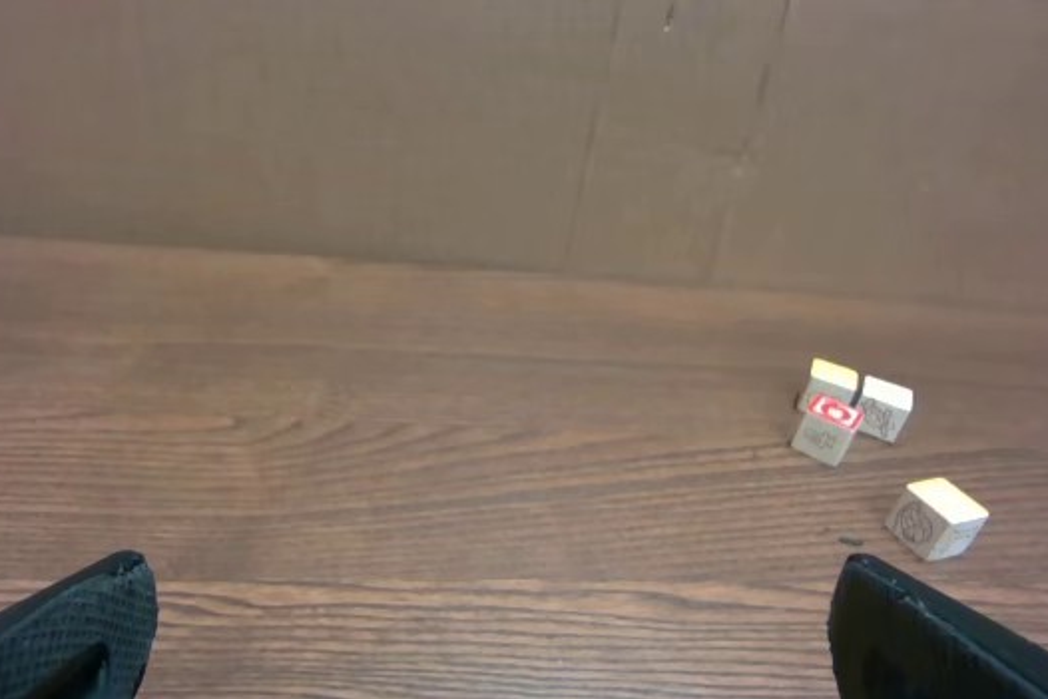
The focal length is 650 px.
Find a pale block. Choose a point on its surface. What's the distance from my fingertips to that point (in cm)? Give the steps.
Where the fingertips would meet: pixel (477, 589), depth: about 9.5 cm
Pale block: pixel (883, 399), depth: about 43.5 cm
Ahead = object depth - fingertip depth = 43.5 - 9.5 = 34.0 cm
Right of the fingertips: about 27.1 cm
Down from the fingertips: about -0.7 cm
Total distance = sqrt(ahead^2 + right^2 + down^2) = sqrt(34.0^2 + 27.1^2 + (-0.7)^2) = 43.5 cm
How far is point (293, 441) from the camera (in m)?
0.373
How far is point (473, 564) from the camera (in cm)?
31.0
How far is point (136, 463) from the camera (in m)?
0.342
